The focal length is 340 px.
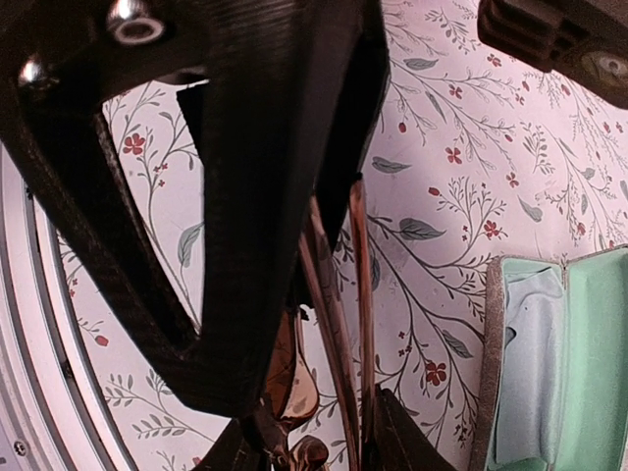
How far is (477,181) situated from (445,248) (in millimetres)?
60

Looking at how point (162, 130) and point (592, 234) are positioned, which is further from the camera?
point (592, 234)

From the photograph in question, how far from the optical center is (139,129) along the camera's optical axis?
0.619 feet

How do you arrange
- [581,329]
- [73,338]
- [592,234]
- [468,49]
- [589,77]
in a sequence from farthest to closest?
[468,49]
[592,234]
[581,329]
[73,338]
[589,77]

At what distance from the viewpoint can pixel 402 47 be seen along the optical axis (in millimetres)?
239

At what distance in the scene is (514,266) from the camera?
0.19 metres

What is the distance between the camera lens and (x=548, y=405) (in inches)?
6.45

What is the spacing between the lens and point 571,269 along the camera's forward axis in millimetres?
187

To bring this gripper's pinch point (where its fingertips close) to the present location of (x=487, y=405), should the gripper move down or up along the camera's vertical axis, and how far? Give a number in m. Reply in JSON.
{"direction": "down", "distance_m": 0.053}

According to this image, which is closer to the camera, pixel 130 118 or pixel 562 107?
pixel 130 118

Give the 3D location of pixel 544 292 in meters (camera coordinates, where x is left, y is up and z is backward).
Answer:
(-0.158, -0.041, -0.191)

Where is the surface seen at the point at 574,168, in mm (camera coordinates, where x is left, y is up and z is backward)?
(-240, 61, -242)

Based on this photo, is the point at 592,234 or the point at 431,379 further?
the point at 592,234

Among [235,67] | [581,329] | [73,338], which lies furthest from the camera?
[581,329]

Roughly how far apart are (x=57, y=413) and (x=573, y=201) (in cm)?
41.4

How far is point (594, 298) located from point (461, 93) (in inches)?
7.30

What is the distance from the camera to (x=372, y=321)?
18.0 centimetres

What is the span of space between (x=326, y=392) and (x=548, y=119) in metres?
0.30

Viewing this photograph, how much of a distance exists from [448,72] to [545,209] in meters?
0.14

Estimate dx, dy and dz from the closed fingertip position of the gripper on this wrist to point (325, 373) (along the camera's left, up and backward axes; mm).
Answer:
(-4, -24, -78)

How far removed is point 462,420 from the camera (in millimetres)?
175

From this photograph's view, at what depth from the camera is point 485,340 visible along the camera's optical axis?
0.19m

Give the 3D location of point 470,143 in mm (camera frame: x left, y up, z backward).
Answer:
(-115, 67, -224)

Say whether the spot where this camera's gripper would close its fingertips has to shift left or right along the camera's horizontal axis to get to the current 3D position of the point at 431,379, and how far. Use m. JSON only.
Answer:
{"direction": "right", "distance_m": 0.068}

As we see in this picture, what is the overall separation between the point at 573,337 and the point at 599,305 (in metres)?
0.03

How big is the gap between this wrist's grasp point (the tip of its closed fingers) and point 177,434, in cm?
11.2

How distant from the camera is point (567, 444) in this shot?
15.2cm
